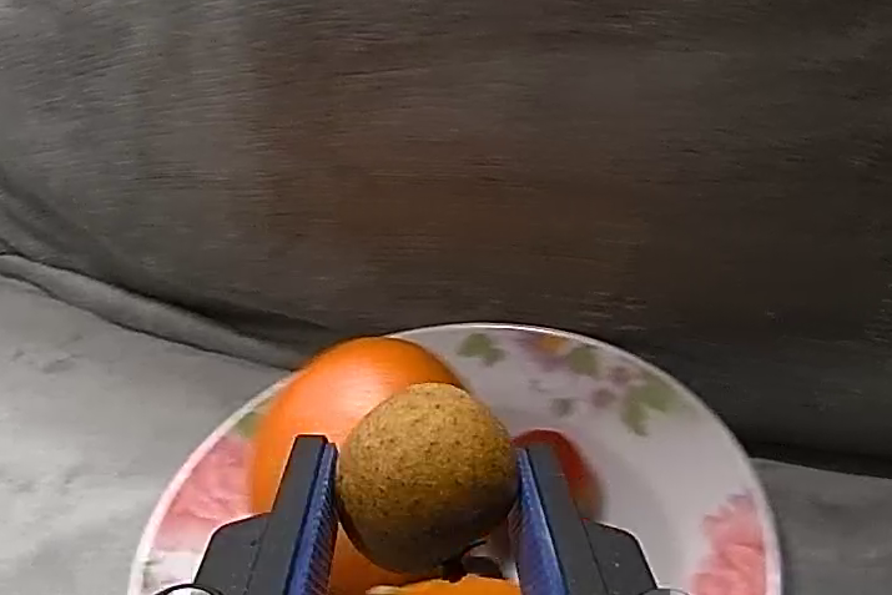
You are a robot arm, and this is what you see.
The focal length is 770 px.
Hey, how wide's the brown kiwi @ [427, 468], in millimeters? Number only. 28
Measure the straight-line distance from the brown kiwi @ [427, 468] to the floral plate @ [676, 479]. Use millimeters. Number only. 129
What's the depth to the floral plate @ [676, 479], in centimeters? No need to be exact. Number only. 21
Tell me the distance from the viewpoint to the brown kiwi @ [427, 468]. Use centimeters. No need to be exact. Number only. 11
